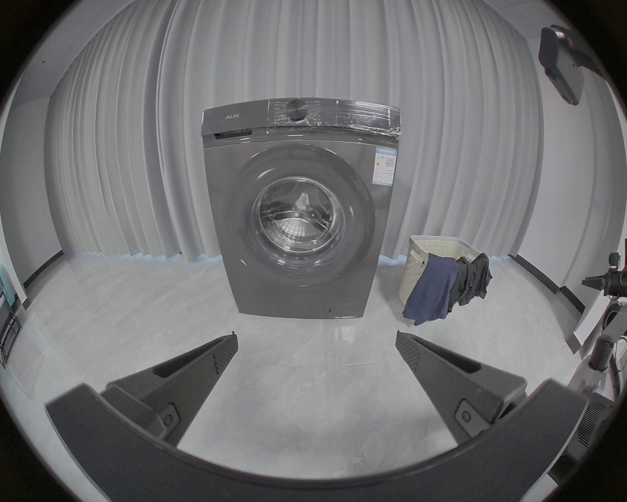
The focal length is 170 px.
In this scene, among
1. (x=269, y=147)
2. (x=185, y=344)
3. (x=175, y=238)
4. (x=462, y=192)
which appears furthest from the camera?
(x=175, y=238)

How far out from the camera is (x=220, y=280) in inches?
39.23

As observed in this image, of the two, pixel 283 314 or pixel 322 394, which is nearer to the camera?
pixel 322 394

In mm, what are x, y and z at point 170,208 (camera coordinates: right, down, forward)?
(-1026, -303, 980)

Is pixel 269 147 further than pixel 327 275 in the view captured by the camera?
No

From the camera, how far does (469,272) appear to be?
576mm

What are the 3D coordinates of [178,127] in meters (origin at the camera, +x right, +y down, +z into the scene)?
(-0.886, -0.810, 0.771)

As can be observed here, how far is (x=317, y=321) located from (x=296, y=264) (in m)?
0.327

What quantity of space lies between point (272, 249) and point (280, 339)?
0.387 m

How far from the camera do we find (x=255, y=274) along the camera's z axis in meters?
0.636

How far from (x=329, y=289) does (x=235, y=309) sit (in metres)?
0.501

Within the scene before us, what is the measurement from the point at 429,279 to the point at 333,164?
1.860 feet

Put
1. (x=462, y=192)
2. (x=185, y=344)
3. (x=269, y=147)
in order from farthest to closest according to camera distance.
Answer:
(x=462, y=192) → (x=185, y=344) → (x=269, y=147)

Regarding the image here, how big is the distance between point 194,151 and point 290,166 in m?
0.869

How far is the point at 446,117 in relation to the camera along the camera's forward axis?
0.726m

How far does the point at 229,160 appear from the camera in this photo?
442 millimetres

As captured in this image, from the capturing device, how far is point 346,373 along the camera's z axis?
539 mm

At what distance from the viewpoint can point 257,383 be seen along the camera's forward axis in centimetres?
49.2

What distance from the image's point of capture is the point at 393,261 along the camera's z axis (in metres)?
1.243

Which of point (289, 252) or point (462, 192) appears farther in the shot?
point (462, 192)

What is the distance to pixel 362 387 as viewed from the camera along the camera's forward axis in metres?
0.484

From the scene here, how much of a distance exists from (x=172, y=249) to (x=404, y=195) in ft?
5.942

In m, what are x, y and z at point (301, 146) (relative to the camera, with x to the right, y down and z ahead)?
(-0.034, -0.289, 0.428)
